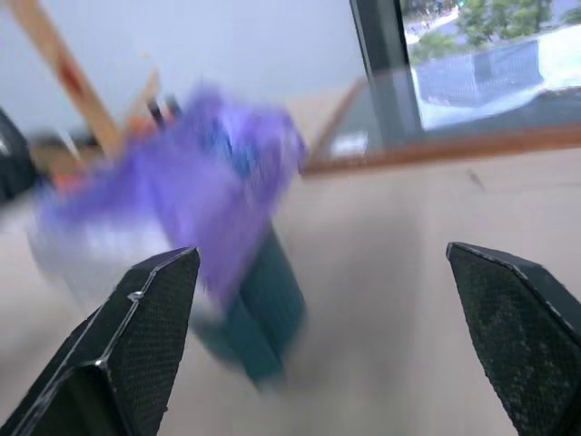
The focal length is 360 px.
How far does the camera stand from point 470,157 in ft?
0.947

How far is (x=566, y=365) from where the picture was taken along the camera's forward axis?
59 mm

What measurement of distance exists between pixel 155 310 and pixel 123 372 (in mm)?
14

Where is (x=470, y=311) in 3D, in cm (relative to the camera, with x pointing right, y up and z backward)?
(4.7, -2.4, -9.0)

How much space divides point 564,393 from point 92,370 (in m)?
0.077

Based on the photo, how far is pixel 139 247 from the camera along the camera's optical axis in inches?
5.01

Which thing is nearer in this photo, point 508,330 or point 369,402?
point 508,330

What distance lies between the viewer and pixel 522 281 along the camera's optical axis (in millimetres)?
70

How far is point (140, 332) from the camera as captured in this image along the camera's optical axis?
0.215 ft

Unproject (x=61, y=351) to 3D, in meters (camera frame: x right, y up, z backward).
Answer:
(-0.038, -0.023, -0.060)

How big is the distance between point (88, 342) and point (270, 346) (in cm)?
12.7

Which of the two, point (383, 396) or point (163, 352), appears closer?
point (163, 352)

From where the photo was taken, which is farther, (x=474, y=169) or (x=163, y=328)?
(x=474, y=169)

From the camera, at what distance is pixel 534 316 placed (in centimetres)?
6.6

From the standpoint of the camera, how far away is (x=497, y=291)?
7.8 centimetres

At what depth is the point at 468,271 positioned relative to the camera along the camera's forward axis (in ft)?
0.296
